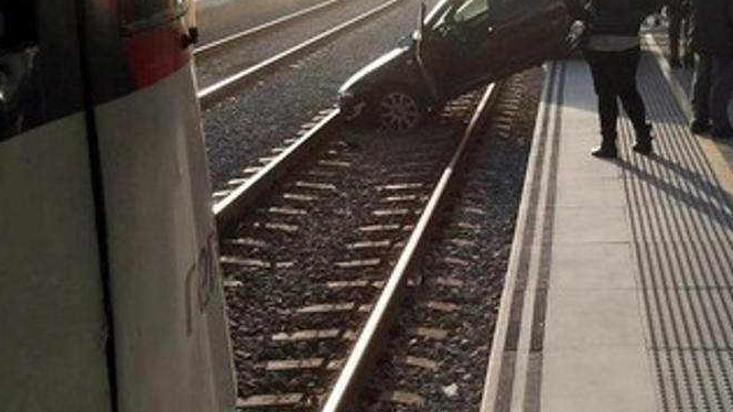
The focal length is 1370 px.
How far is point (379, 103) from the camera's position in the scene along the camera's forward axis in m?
13.1

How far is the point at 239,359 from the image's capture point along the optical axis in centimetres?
653

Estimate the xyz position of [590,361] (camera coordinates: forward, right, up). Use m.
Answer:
(5.91, 0.97, -0.68)

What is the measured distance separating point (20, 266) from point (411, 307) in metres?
5.61

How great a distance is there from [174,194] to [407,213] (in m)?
6.99

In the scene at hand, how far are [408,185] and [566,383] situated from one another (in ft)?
16.0

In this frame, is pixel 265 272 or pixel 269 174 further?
pixel 269 174

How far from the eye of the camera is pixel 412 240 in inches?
325

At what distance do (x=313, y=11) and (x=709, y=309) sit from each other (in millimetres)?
23404

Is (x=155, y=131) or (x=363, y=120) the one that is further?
(x=363, y=120)

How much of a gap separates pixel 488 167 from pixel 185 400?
8.92 metres

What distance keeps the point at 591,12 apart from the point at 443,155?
2.12 meters

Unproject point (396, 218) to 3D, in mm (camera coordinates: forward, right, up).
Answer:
(9366, 204, -86)

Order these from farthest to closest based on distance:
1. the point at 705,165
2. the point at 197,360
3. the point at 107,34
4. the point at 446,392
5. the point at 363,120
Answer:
the point at 363,120
the point at 705,165
the point at 446,392
the point at 197,360
the point at 107,34

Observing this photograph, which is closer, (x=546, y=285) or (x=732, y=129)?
(x=546, y=285)

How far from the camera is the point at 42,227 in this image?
1785 millimetres

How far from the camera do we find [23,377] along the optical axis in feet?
5.64

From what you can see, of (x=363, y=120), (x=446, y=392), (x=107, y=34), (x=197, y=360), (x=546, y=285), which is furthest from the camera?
(x=363, y=120)

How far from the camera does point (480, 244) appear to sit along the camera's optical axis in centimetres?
862

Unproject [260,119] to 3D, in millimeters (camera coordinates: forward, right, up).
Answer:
(13904, -1065, 874)

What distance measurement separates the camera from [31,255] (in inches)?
68.6

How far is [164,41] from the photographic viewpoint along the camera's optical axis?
8.01ft

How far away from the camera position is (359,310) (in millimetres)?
7188
